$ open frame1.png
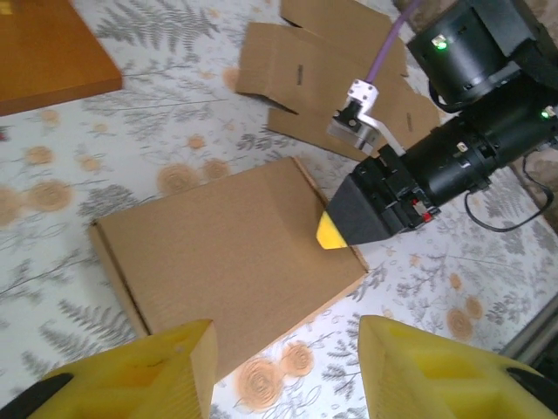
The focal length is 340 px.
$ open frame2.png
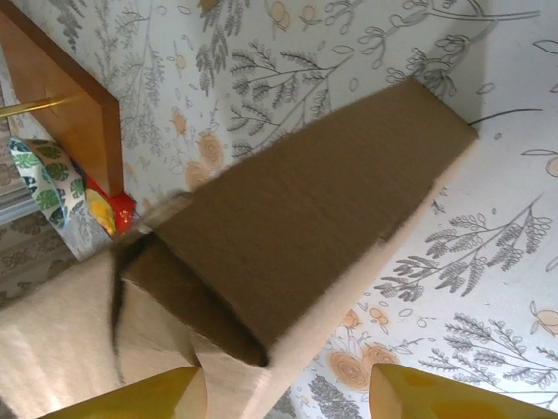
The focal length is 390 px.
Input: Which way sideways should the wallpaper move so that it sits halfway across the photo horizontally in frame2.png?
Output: left
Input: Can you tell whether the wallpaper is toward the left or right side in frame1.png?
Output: left
